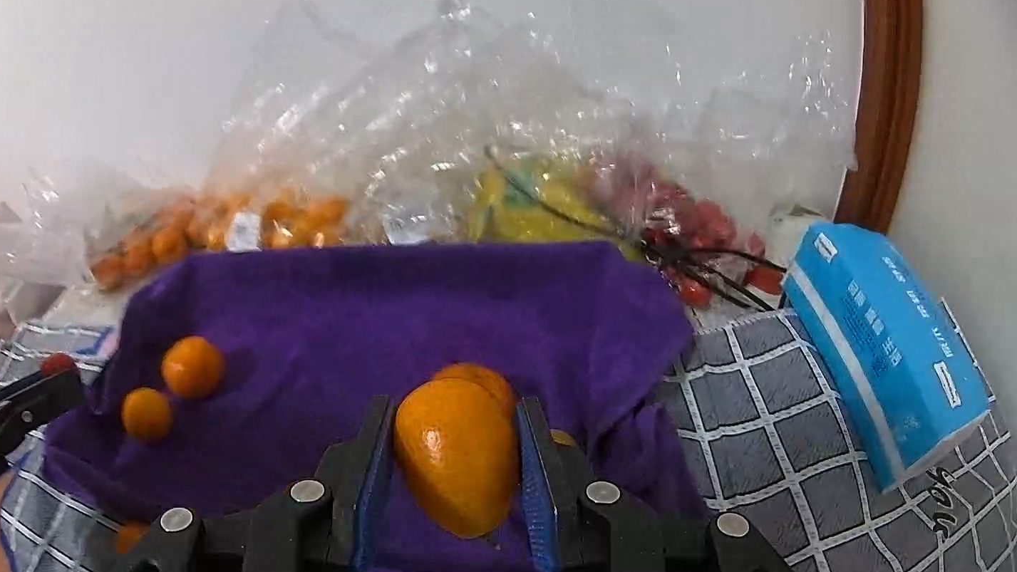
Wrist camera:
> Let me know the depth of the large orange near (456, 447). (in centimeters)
9.6 cm
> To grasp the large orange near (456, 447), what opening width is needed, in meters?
0.029 m
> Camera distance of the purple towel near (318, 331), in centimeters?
28.0 cm
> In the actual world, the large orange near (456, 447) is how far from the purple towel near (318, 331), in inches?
8.1 in
